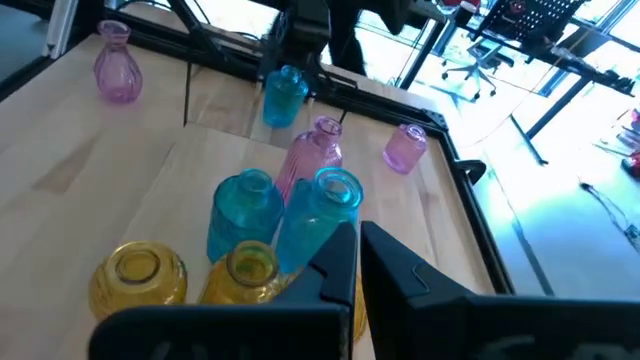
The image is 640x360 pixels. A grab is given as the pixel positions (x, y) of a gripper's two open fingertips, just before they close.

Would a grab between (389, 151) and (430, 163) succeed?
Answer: No

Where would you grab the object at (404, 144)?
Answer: [[386, 139], [427, 152]]

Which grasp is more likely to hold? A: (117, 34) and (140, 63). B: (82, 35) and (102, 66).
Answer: A

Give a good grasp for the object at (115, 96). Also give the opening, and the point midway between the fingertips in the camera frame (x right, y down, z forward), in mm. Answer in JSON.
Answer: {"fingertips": [[93, 49], [138, 50]], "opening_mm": 53, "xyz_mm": [-285, -179, 441]}

